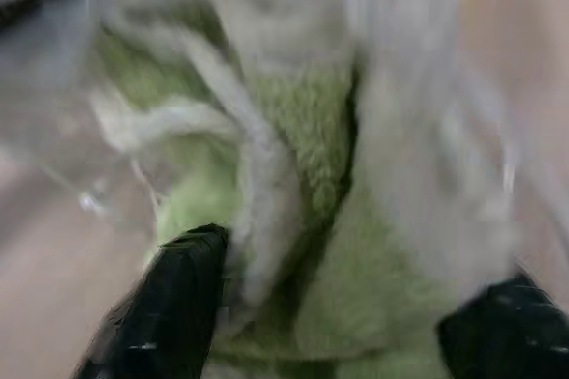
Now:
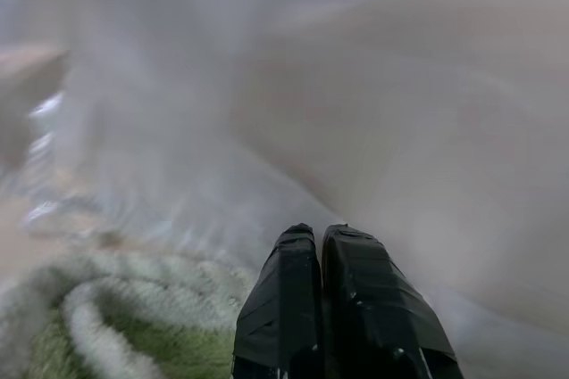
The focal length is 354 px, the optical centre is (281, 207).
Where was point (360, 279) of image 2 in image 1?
on the gripper
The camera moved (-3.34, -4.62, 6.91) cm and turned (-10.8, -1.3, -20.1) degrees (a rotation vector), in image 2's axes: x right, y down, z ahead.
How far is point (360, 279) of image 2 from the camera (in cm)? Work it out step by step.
In image 1: it moves with the camera, so can't triangulate
Estimated depth: about 6.5 cm
